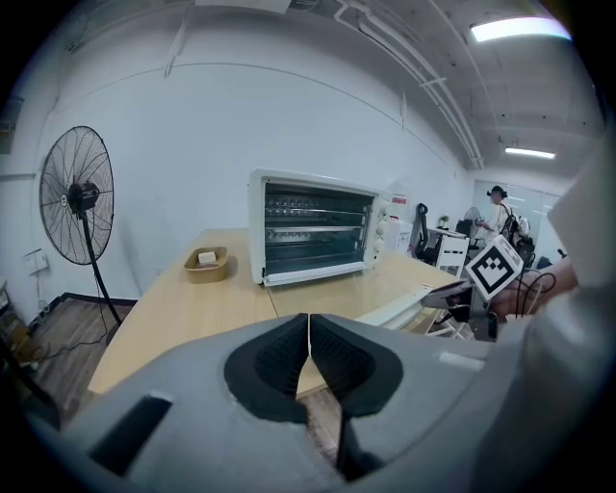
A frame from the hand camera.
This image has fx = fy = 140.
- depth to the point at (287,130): 99.9 centimetres
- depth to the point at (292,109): 95.6 centimetres
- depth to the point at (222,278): 35.9 centimetres
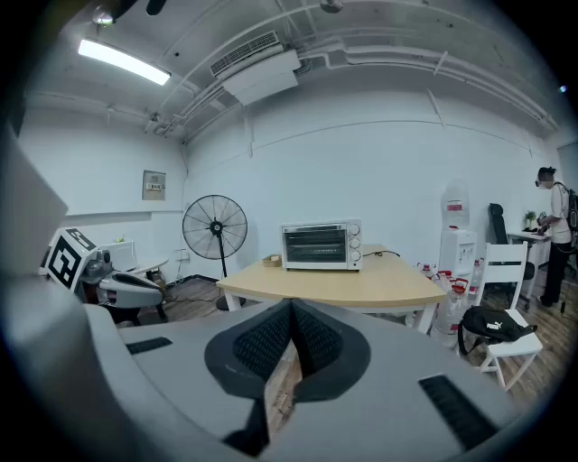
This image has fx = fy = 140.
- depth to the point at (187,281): 238.1 centimetres
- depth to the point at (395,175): 120.8 centimetres
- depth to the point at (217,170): 211.0 centimetres
